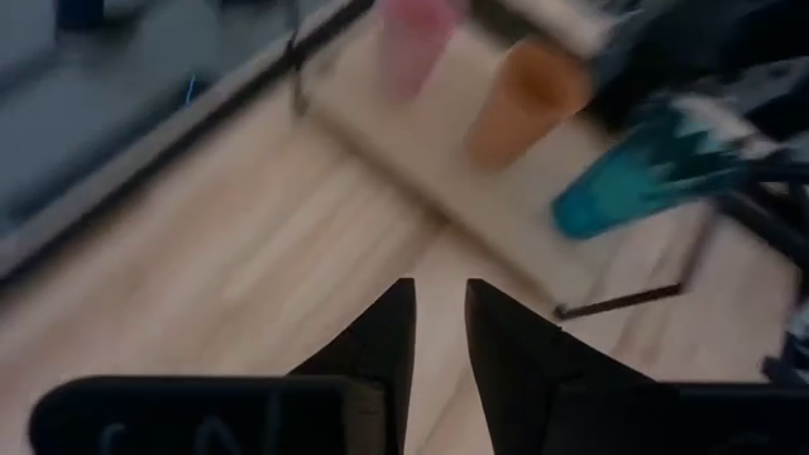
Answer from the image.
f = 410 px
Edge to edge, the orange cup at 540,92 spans 2.8 inches.
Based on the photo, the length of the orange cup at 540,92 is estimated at 5.3 inches.
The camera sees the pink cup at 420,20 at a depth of 16.0 inches.
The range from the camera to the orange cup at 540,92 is 15.7 inches.
